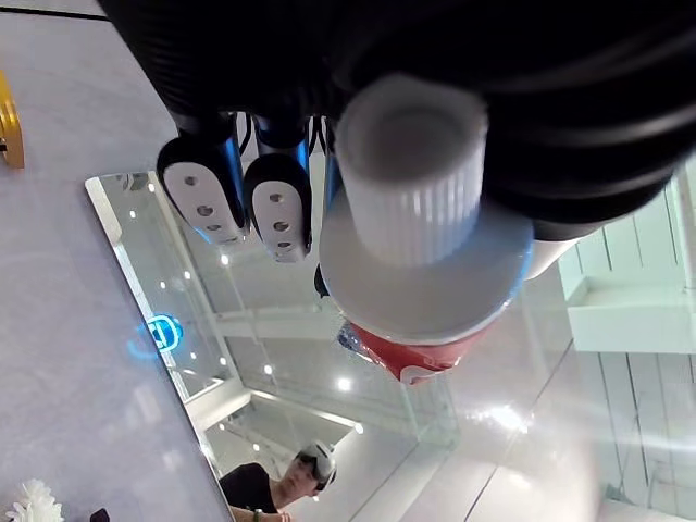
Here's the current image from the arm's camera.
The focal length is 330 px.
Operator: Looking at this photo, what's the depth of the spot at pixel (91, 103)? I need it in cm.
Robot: 39.2 centimetres
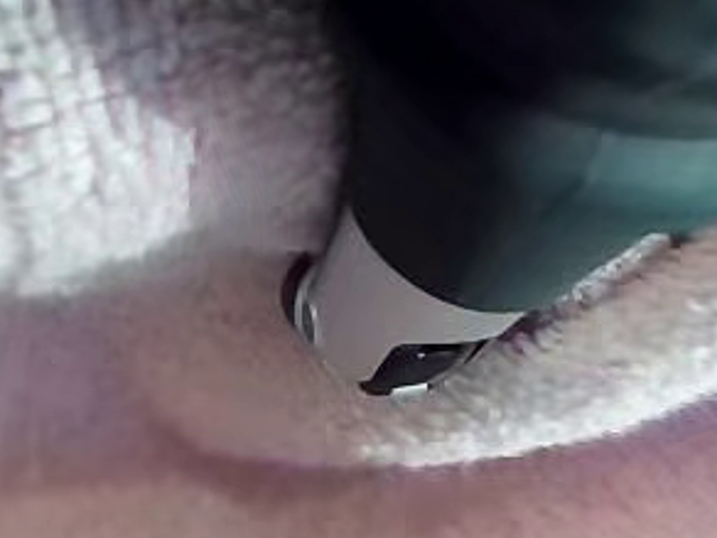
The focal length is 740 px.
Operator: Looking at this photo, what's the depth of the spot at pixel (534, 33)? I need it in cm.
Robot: 7.1 centimetres
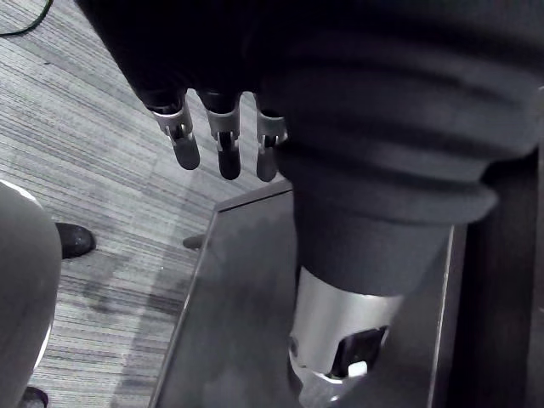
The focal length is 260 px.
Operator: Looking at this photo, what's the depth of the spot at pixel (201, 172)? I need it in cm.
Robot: 63.5 centimetres
